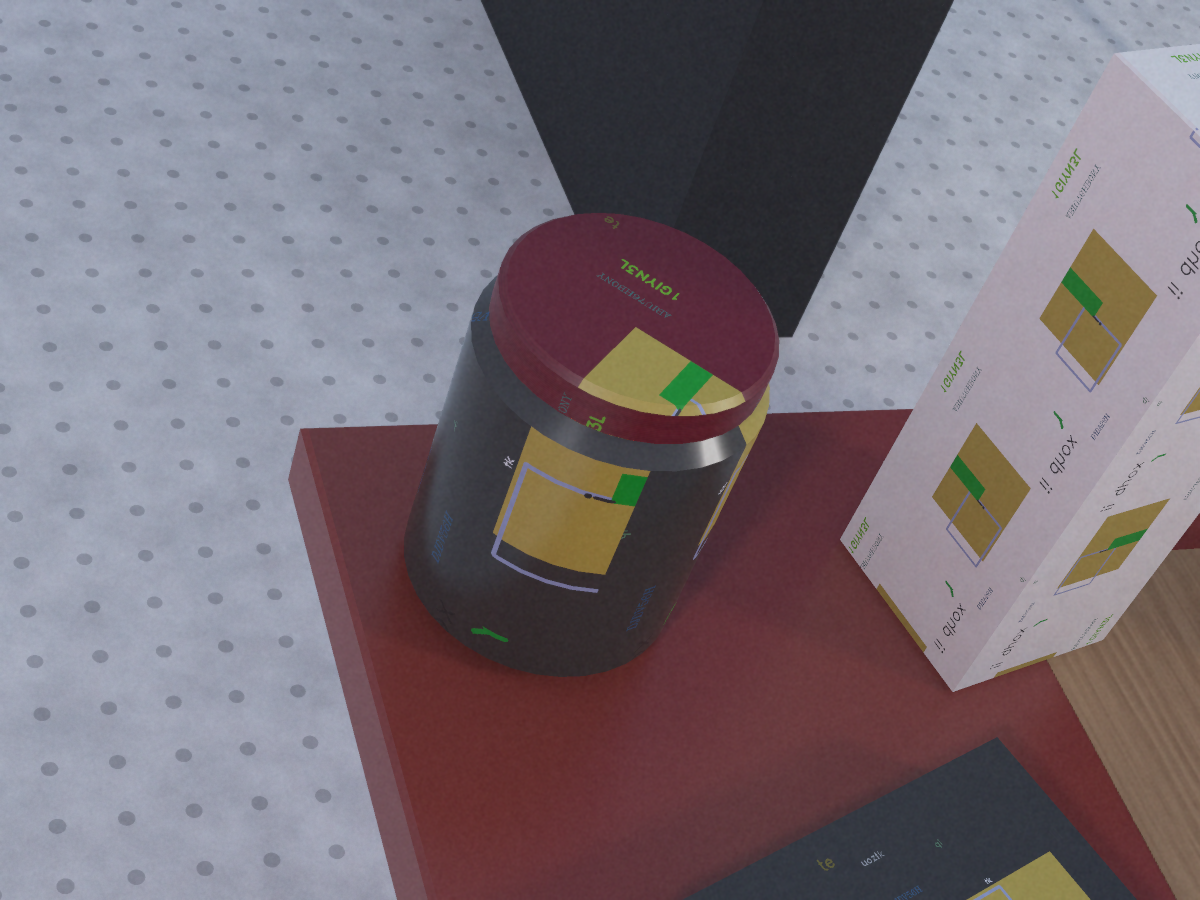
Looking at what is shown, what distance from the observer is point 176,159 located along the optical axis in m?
1.739

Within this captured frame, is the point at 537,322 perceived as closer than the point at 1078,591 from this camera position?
Yes

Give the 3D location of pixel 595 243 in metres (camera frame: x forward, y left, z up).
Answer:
(0.526, 0.001, 0.059)

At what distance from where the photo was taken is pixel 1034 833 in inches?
21.59

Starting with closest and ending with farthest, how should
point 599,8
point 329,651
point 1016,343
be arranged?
1. point 1016,343
2. point 329,651
3. point 599,8

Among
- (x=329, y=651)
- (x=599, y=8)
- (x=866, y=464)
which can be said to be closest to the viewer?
(x=866, y=464)

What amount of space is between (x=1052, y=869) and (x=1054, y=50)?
78.29 inches

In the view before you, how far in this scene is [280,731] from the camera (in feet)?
4.376

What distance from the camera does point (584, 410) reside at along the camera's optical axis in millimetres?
489

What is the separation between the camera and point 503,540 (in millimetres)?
526

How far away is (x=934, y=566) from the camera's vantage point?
605 millimetres

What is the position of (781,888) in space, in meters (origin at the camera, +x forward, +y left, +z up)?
(0.510, -0.050, -0.121)

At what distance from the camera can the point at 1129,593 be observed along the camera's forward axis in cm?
62.4

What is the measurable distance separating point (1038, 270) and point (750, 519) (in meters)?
0.147

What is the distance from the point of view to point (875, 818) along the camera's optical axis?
0.536m

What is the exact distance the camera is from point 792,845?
521 millimetres

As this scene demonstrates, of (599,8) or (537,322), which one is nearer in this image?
(537,322)

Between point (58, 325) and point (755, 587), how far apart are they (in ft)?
3.512

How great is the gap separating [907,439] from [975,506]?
0.035 meters

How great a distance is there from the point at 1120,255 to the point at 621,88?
4.120ft

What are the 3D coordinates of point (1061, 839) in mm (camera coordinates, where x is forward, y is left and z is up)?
(550, -138, -116)

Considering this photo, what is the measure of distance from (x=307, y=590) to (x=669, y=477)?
965 mm

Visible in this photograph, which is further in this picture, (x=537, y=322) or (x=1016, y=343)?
(x=1016, y=343)
